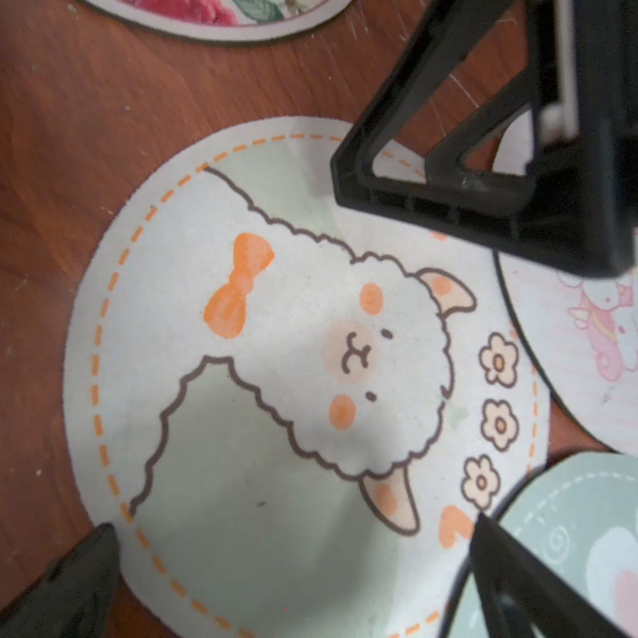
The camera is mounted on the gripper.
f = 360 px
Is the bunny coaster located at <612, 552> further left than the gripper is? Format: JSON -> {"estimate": false}
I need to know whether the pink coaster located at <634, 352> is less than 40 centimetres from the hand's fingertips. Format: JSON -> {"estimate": true}
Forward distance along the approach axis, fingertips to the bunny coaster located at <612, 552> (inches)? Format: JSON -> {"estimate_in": 1.1}
